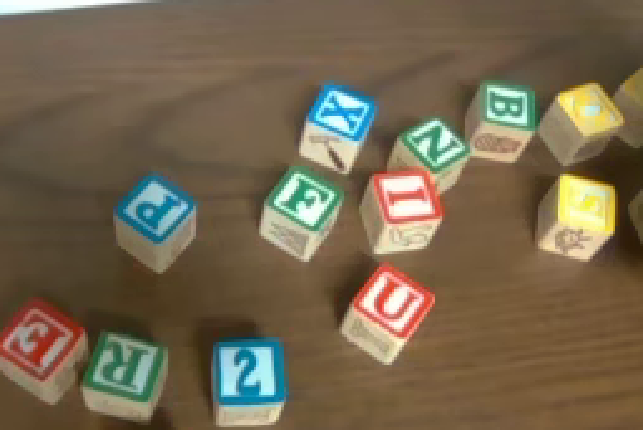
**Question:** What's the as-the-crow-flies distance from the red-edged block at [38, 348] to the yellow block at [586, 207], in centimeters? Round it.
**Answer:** 28 centimeters

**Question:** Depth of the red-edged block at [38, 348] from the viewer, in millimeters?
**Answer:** 351 millimeters

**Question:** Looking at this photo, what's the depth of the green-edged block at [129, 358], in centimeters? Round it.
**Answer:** 35 centimeters

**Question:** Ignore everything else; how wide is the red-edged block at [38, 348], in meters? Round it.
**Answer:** 0.04 meters

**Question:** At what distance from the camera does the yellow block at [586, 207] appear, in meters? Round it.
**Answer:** 0.41 meters

